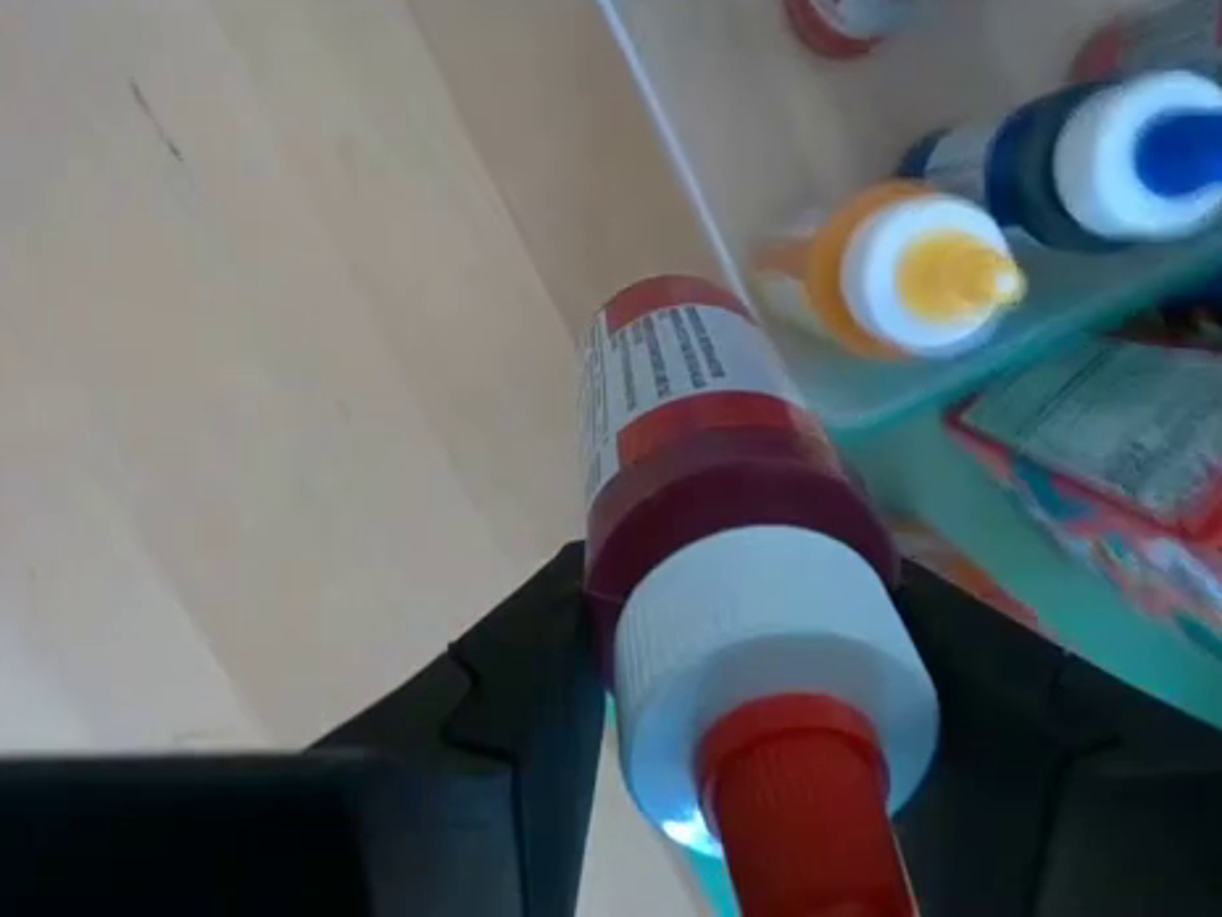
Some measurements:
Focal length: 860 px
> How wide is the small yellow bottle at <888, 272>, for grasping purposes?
Somewhere near 0.034 metres.
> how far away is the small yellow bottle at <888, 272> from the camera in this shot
Roughly 0.151 metres from the viewpoint.
